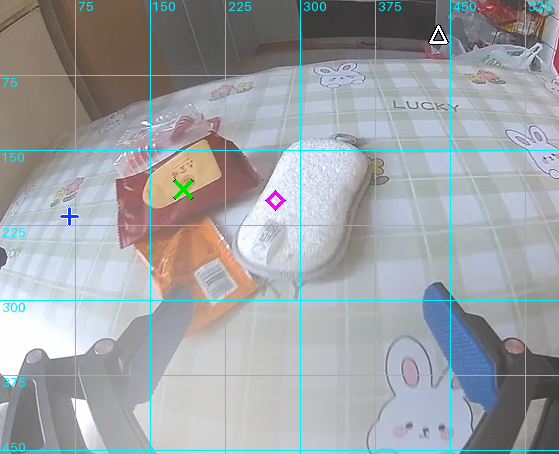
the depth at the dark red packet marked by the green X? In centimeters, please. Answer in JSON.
{"answer_cm": 26}
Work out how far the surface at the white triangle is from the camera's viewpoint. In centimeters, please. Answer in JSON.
{"answer_cm": 130}
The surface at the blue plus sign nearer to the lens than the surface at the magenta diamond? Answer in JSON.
{"answer": false}
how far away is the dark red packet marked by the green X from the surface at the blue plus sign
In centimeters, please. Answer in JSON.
{"answer_cm": 24}
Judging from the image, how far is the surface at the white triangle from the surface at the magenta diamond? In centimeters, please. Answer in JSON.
{"answer_cm": 188}
